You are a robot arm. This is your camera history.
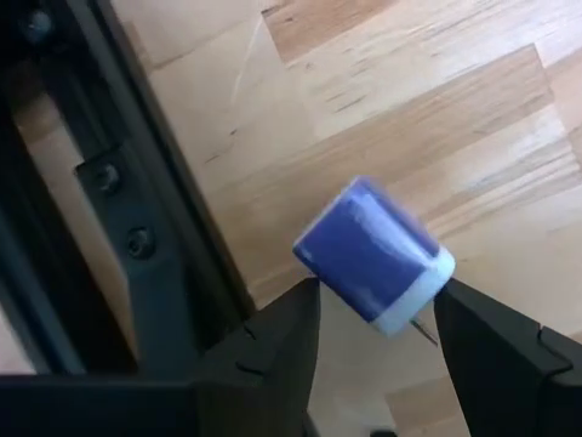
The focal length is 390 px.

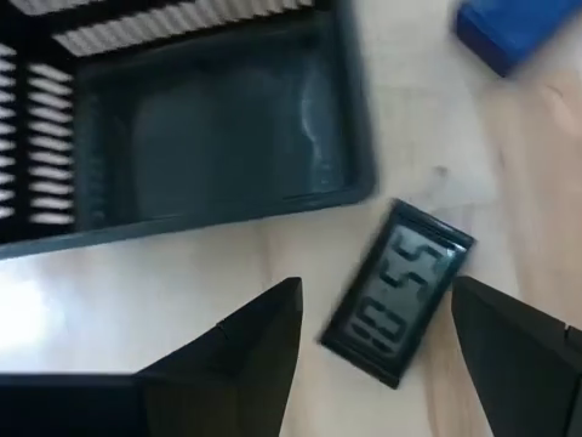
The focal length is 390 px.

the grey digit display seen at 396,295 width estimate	3.2 cm.
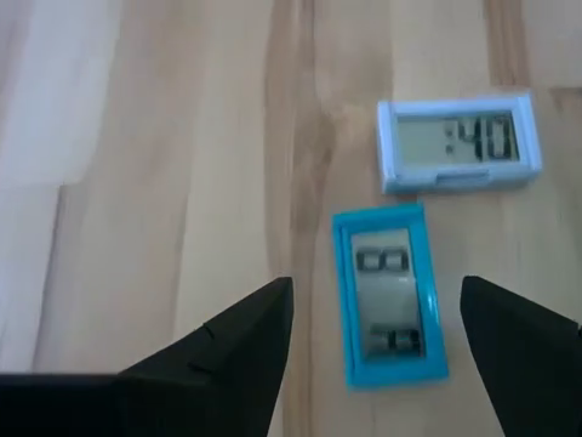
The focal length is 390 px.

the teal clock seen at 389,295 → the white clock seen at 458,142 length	6.6 cm.
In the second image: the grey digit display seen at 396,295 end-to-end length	6.2 cm.
